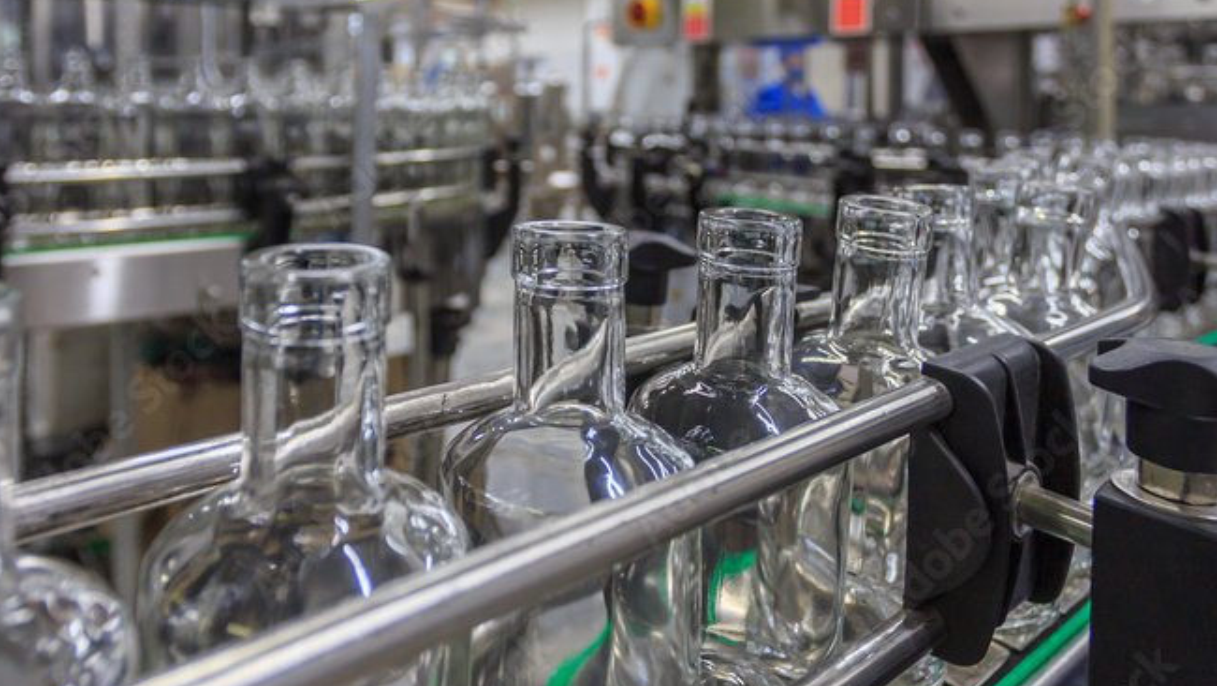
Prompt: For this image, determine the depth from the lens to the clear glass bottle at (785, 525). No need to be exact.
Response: Looks like 0.39 metres.

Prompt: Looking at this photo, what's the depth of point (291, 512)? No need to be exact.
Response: I'd estimate 0.27 metres.

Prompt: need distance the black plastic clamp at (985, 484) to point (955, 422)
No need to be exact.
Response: Around 0.02 metres.

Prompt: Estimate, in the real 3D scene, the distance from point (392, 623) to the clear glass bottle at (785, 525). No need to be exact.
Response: Estimated: 0.20 metres.

